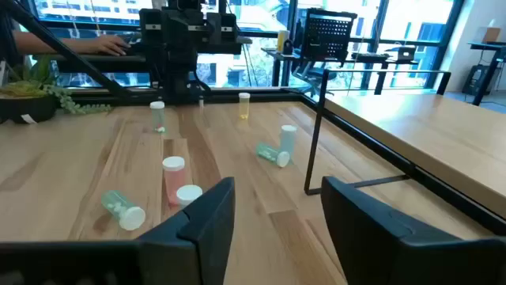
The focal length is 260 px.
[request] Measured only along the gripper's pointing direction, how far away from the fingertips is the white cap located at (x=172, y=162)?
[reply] ~19.0 cm
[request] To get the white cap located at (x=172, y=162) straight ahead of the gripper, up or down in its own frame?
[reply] down
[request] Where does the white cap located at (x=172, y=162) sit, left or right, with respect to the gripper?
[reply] left
